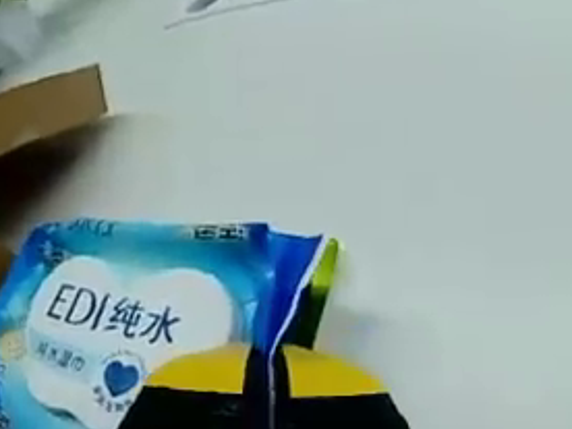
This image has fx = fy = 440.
Operator: Say the depth of the surface at column 94, row 204. Tell me briefly.
Robot: Somewhere near 271 mm.
Operator: What is the depth value of the surface at column 322, row 112? Answer in a sentence.
Robot: The camera is 241 mm from the surface at column 322, row 112.
Operator: What distance separates the surface at column 421, row 247 from the camera? Tell me briefly.
Robot: Somewhere near 171 mm.
Operator: In terms of distance to the camera, which is greater: the surface at column 340, row 34 or the surface at column 500, row 278? Answer in a sentence.
Robot: My answer is the surface at column 340, row 34.
Operator: Camera distance of the surface at column 30, row 15? Answer in a sentence.
Robot: It's 616 mm away.
Operator: How far from the camera would you say the surface at column 506, row 384 is? Answer in a sentence.
Robot: Its depth is about 127 mm.
Operator: How far apart are the surface at column 322, row 112 and the surface at column 506, row 384 in real space, point to point? Tell me briefly.
Robot: Estimated: 171 mm.
Operator: Length of the straight line joining the surface at column 421, row 247 and the surface at column 94, row 204? Tell me briefly.
Robot: About 207 mm.
